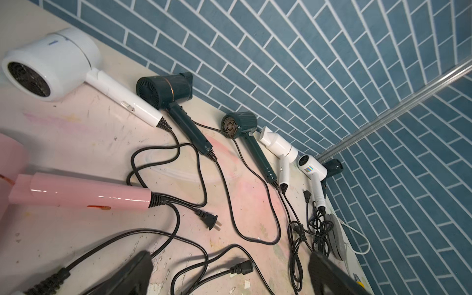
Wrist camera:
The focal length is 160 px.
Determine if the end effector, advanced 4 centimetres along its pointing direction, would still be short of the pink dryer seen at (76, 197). Yes
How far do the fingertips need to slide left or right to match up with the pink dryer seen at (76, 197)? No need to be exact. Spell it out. Eighteen centimetres to the left
